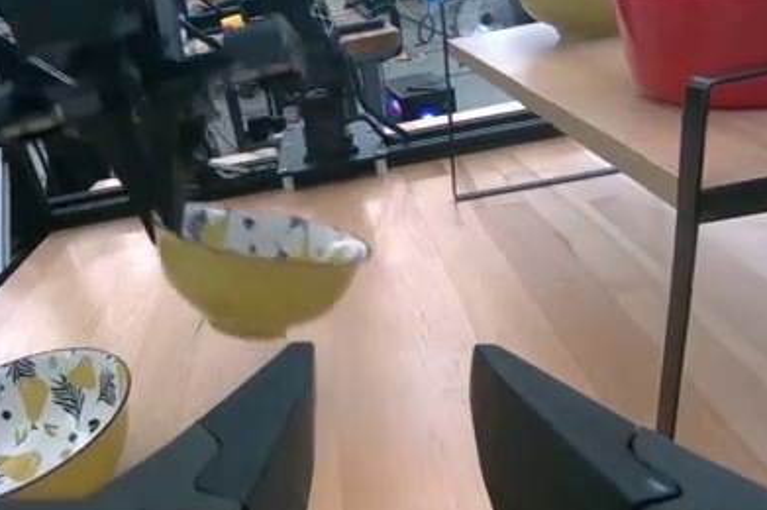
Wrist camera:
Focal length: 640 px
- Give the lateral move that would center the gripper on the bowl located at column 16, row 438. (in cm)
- Left: 19 cm.
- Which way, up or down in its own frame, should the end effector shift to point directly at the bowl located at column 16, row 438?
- Down.
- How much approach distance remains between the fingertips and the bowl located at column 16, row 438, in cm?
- ~21 cm.
